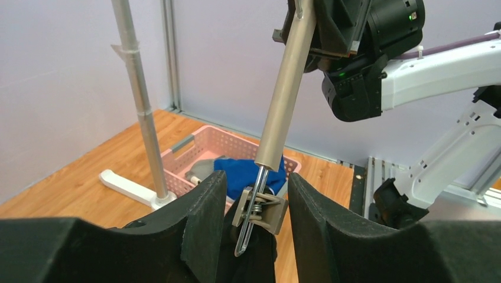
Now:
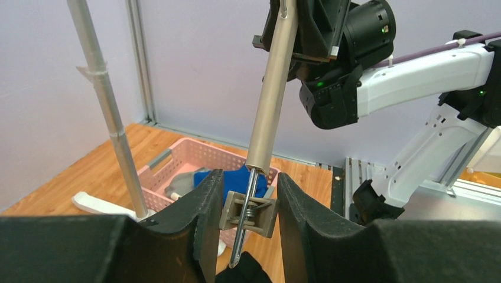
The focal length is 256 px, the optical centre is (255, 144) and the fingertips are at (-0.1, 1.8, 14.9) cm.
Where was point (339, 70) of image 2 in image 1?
[362, 61]
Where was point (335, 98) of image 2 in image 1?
[358, 90]
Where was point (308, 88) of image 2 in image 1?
[330, 79]
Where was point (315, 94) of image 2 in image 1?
[336, 85]
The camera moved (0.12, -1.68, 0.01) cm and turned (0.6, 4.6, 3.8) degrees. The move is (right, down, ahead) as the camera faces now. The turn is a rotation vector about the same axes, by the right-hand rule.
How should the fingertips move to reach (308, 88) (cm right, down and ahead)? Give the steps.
Same point in image 1: (330, 79)
Lens distortion: too large to triangulate
Estimated depth ≈ 33.1 cm
Right of the camera ≈ 7.0 cm
Down from the camera ≈ -7.2 cm
From the fingertips = (right, down, depth) - fingertips = (7.0, -7.2, 33.1) - (-0.1, 1.8, 14.9) = (7.1, -9.0, 18.2) cm
If I closed now, would that point be between the fingertips? no
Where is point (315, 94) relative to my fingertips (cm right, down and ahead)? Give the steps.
Same point in image 1: (336, 85)
Lens distortion: small
With the camera's turn undone = (336, 85) rotated by (-0.6, -4.6, -3.8) degrees = (310, 85)
Disparity in y = 85 - 94 = -9 px, too small to triangulate
Estimated depth ≈ 31.8 cm
Right of the camera = (x - centre x) * depth / focal length = (315 - 255) * 31.8 / 256 = 7.5 cm
Down from the camera = (y - centre y) * depth / focal length = (94 - 144) * 31.8 / 256 = -6.2 cm
From the fingertips = (right, down, depth) - fingertips = (7.5, -6.2, 31.8) - (-0.1, 1.8, 14.9) = (7.6, -8.0, 16.9) cm
If I closed now, would that point be between the fingertips? no
